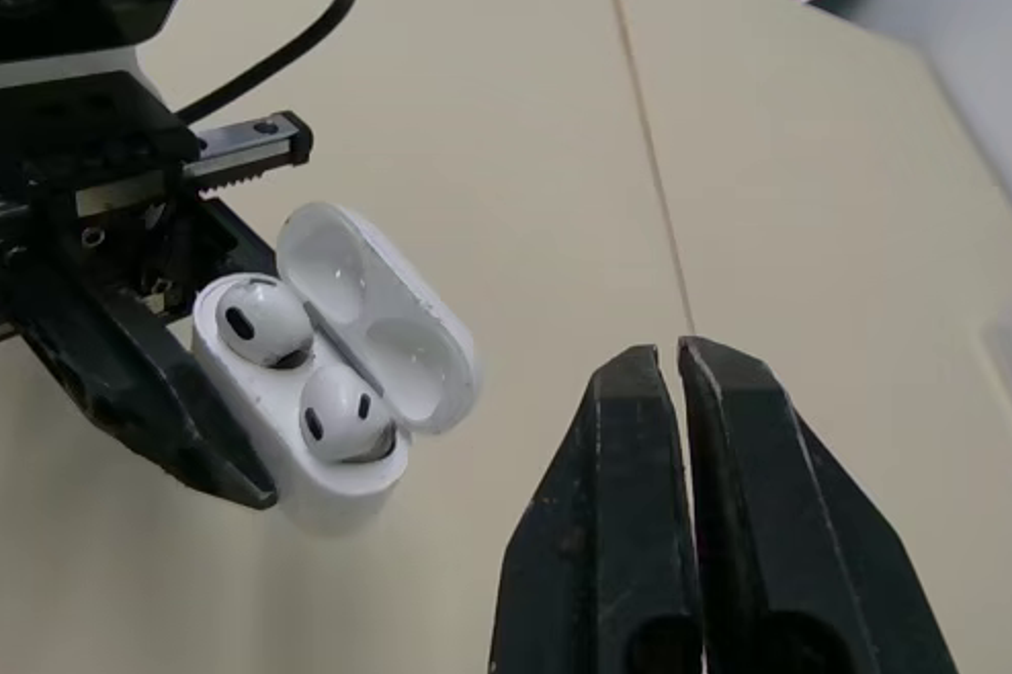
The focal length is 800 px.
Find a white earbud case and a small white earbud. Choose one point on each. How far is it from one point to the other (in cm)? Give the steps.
White earbud case: at (384, 324), depth ≈ 15.4 cm
Small white earbud: at (265, 324), depth ≈ 15.0 cm
Gap in the image plane ≈ 2.1 cm
Depth gap = 15.4 − 15.0 = 0.4 cm
Distance = √(gap in the image plane² + depth gap²) = √(2.1² + 0.4²) = 2.1 cm
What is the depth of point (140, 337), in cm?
15.4
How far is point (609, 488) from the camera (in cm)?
6.8
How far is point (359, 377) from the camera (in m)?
0.15
